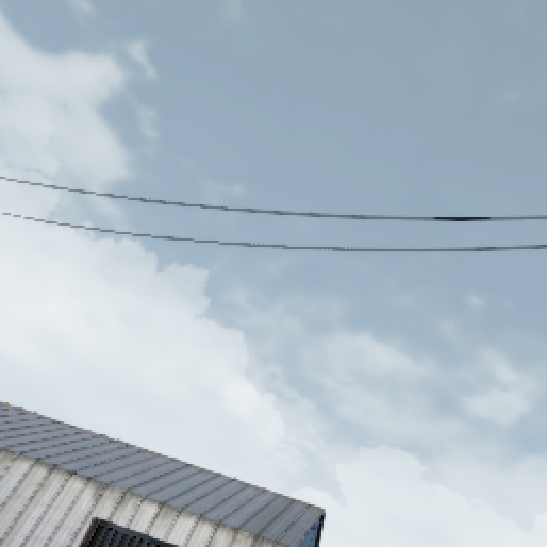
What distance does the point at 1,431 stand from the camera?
184 feet

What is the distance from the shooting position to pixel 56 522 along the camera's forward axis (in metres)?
47.2

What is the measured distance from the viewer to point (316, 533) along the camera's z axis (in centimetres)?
5840

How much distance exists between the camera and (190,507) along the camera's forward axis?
48666mm

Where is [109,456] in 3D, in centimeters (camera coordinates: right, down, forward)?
(-1326, 1576, 5691)

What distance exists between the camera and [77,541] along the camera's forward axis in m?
46.1

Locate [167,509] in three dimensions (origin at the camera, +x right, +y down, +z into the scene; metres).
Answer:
(-7.28, 17.15, 47.71)

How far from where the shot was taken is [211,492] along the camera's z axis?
177 feet

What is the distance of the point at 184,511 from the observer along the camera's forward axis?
47.6 m

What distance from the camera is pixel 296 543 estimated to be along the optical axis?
4649cm

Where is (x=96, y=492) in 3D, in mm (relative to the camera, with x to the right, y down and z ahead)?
(-12332, 16135, 48814)

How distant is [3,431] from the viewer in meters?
56.3

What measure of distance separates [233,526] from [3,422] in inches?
926
